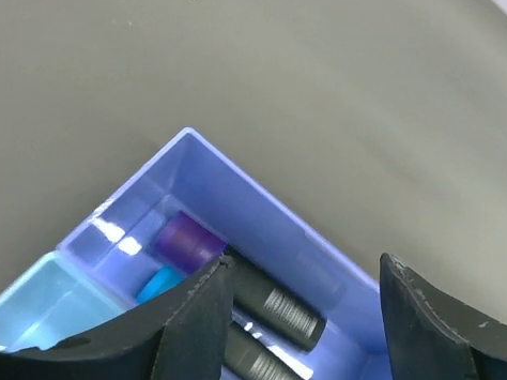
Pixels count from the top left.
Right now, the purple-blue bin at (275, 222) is 0.054 metres from the gripper tips.
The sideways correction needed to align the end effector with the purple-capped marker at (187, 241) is 0.061 metres to the left.
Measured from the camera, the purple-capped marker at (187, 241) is 0.220 metres away.
